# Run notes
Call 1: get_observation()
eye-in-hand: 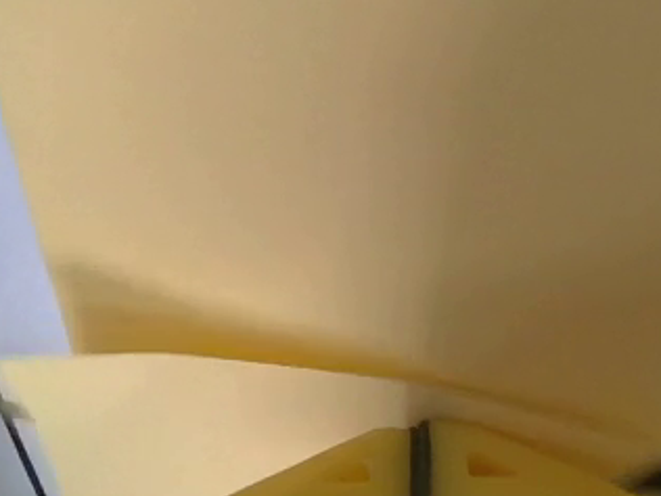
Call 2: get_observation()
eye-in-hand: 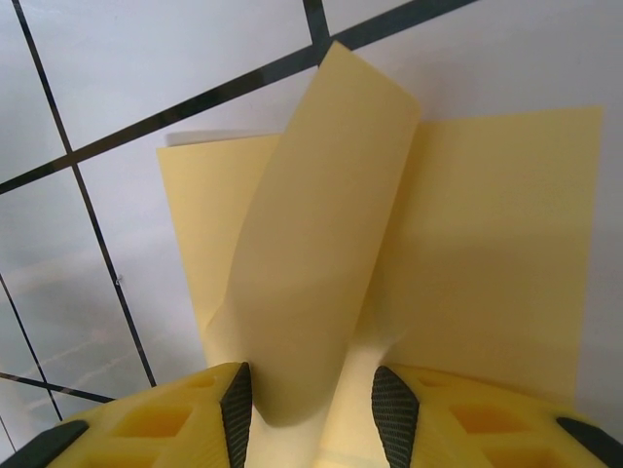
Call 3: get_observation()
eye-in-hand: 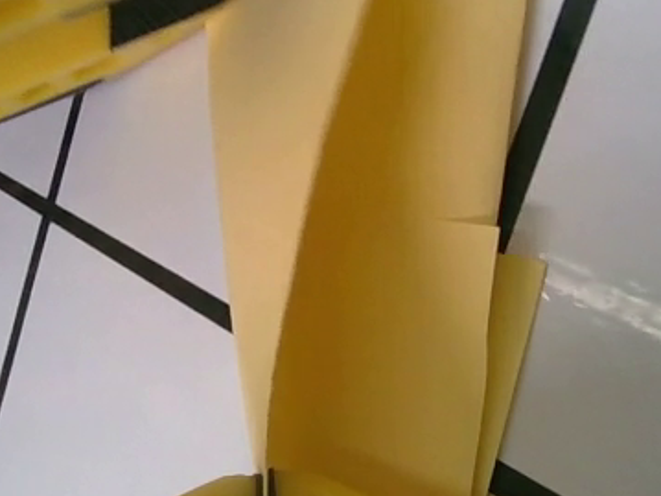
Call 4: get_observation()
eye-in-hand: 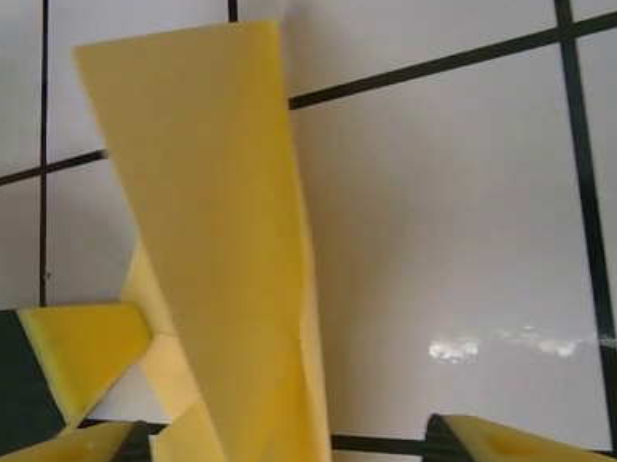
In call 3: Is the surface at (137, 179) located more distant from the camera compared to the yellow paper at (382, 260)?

Yes

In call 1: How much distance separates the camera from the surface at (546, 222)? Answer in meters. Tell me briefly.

0.078 m, roughly.

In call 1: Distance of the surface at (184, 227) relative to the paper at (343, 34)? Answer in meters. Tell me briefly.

approx 0.040 m

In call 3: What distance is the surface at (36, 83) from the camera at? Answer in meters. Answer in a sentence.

It's roughly 0.113 m from the lens.

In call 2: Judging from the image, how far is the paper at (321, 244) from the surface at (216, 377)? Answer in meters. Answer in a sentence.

My estimate is 0.036 m.

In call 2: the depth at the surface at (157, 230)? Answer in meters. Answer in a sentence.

It's about 0.117 m away.

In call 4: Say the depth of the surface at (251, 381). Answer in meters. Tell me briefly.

Maybe 0.158 m.

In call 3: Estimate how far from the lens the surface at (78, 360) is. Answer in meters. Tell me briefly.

0.142 m from the camera.

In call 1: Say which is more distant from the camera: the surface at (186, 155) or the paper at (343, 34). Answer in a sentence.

The surface at (186, 155) sits farther back.

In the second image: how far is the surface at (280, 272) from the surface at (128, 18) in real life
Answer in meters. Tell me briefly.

0.076 m

